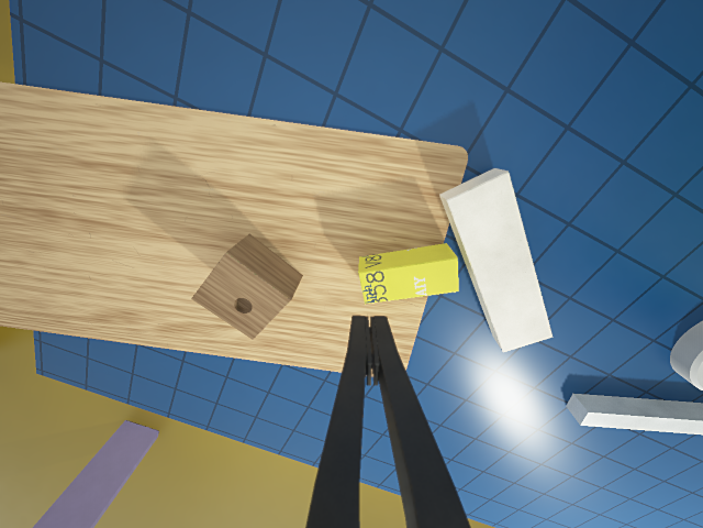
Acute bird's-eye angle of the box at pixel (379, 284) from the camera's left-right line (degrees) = 11°
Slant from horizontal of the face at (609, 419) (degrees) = 1°
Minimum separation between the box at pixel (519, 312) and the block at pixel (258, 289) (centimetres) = 13.9cm
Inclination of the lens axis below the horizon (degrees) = 65°
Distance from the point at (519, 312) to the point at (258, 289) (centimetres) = 22.0cm
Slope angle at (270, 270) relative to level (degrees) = 90°
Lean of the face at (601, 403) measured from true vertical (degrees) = 0°
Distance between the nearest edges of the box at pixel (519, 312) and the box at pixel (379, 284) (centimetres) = 0.8cm
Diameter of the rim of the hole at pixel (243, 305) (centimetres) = 1.5cm
